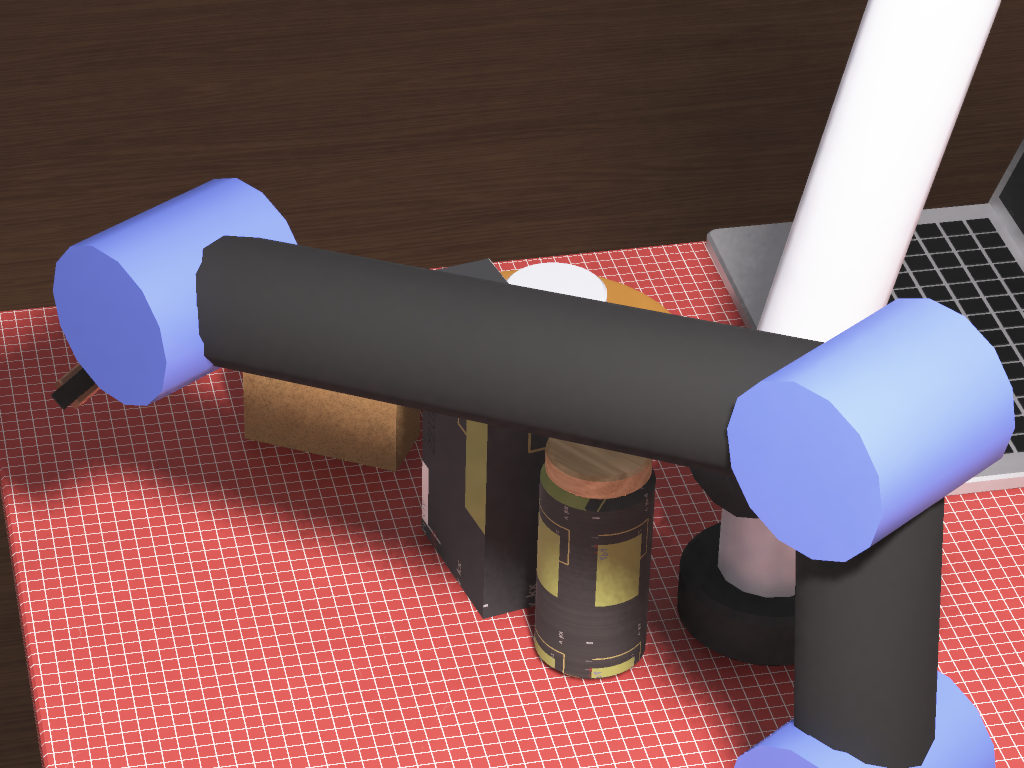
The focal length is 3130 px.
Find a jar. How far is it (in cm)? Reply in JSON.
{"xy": [593, 559], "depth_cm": 168.5}
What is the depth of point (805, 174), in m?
3.963
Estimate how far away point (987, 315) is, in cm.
203.2
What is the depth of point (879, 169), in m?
1.548
